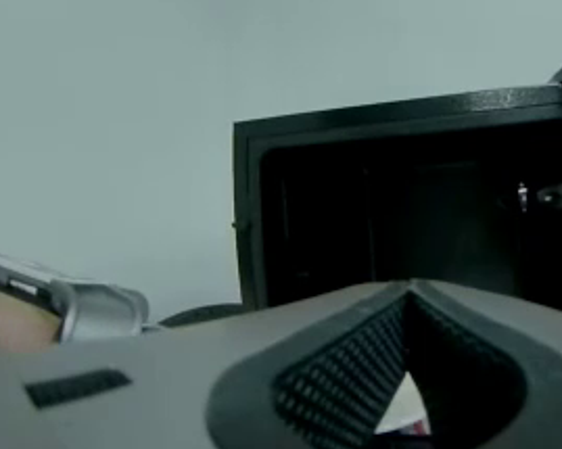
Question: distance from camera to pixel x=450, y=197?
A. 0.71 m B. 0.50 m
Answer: B

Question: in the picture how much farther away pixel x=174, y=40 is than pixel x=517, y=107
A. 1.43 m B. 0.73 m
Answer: B

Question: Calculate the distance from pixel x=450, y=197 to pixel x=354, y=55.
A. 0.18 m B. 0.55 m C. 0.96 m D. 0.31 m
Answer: B

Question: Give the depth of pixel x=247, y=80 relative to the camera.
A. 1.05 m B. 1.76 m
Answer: A

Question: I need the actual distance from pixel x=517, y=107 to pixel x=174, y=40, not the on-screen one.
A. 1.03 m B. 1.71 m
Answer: A

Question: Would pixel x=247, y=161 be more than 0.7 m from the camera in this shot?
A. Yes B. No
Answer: B

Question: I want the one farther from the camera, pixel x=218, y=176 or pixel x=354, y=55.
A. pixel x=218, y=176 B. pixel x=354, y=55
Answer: A

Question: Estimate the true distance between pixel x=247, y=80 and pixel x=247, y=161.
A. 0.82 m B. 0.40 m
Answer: A

